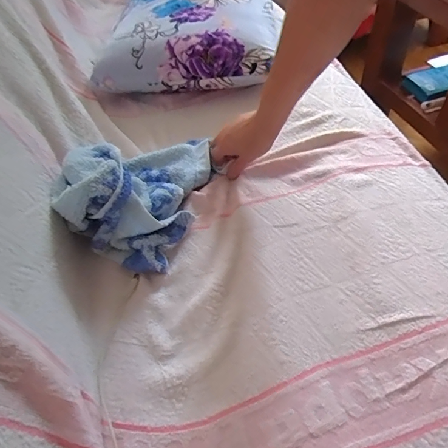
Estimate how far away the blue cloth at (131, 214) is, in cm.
49.2
